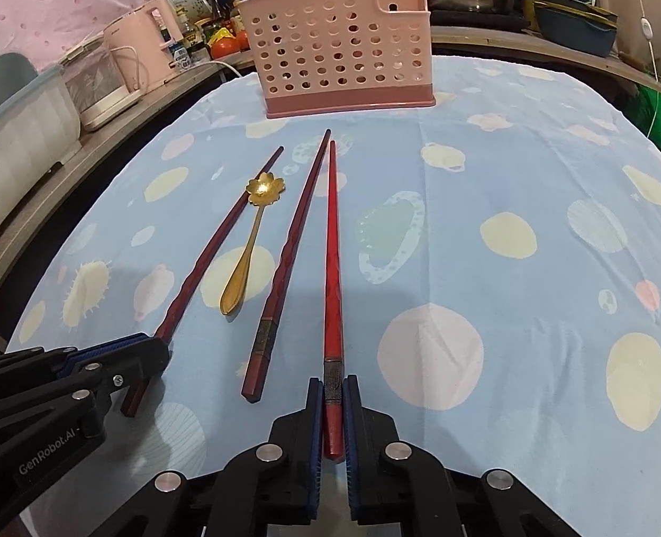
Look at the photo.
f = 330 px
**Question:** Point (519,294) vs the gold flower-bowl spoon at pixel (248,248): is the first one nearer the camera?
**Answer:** yes

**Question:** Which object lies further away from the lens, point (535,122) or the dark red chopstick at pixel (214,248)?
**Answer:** point (535,122)

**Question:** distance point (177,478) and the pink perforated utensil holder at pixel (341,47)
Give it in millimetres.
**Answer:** 343

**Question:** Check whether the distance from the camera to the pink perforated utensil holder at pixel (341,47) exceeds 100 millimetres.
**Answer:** yes

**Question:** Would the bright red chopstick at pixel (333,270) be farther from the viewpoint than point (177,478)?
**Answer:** yes

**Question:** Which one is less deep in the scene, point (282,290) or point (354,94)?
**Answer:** point (282,290)

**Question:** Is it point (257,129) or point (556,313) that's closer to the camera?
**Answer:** point (556,313)

